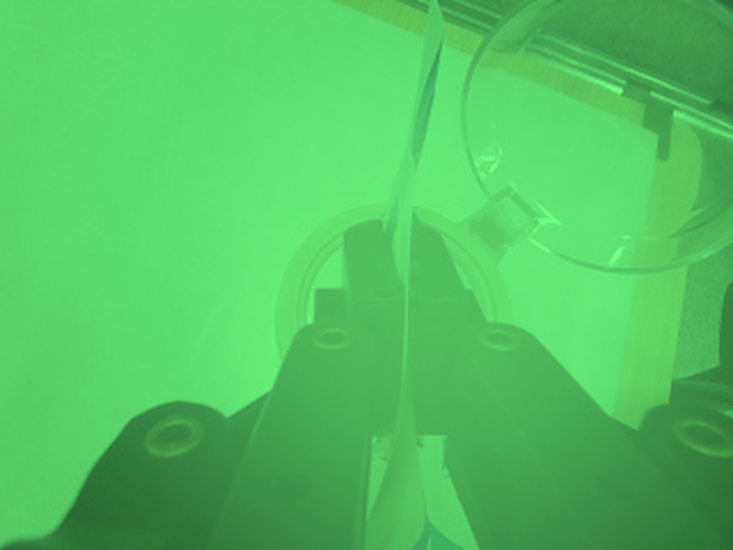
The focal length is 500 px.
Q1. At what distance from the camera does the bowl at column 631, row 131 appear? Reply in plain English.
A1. The camera is 32 cm from the bowl at column 631, row 131.

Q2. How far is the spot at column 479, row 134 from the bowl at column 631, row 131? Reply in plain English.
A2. Around 23 cm.

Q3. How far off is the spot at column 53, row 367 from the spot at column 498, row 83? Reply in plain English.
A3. I'd say 22 cm.

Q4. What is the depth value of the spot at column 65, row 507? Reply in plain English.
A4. It's roughly 21 cm from the lens.

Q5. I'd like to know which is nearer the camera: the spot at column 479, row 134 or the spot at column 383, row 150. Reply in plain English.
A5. The spot at column 479, row 134, I think.

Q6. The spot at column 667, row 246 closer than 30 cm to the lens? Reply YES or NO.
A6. YES

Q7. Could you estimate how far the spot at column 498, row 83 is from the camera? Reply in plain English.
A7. I'd estimate 14 cm.

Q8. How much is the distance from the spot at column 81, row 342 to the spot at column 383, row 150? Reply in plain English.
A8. About 19 cm, straight-line.

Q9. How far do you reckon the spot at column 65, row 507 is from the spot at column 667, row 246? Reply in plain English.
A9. Close to 25 cm.

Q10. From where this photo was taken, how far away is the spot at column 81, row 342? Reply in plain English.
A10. Approximately 23 cm.

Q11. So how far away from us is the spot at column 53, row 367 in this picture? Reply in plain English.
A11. 22 cm or so.

